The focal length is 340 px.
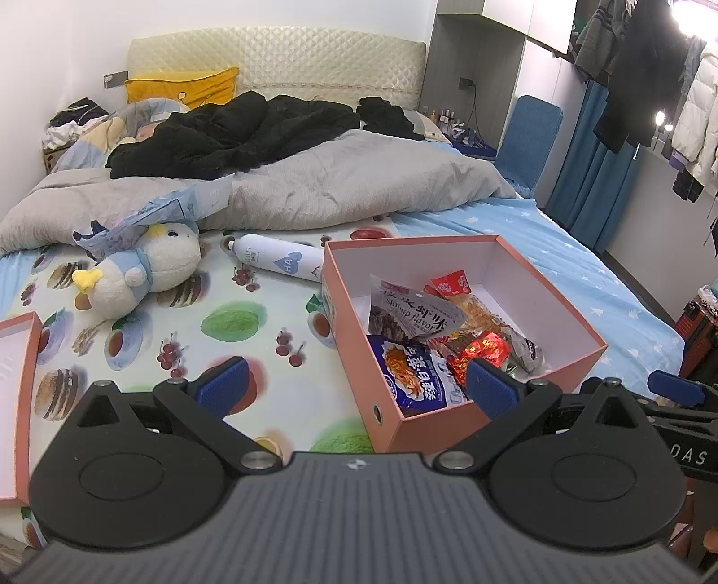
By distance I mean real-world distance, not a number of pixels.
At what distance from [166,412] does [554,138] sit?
2014 millimetres

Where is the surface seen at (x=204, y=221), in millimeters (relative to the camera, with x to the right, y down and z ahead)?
(-328, -129, 658)

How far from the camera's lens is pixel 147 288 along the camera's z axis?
1.569 ft

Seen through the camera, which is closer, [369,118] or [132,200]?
[132,200]

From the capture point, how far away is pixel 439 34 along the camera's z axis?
1.706m

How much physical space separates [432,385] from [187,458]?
359 millimetres

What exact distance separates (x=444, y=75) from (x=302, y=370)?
220.8cm

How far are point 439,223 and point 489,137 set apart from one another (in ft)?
5.015

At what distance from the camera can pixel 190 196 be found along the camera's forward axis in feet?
1.661

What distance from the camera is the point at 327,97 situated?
179.7cm

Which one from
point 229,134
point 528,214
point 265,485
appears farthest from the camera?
point 528,214

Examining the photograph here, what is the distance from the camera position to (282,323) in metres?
0.521

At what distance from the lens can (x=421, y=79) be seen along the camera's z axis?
1.899 meters

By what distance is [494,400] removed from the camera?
0.109 m

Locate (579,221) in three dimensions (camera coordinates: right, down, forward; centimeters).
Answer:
(166.5, -45.5, 210.6)

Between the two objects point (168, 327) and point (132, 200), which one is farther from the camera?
point (132, 200)

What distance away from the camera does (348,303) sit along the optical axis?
409 mm
